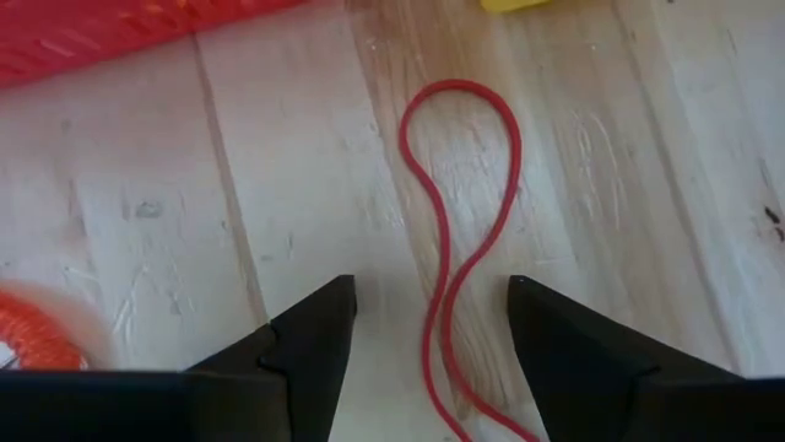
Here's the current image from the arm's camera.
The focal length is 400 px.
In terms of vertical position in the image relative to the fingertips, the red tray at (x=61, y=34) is further up.
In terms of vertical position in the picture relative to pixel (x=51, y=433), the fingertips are further up.
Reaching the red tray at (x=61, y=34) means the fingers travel 9.0cm to the left, 6.4cm up and 0.9cm forward.
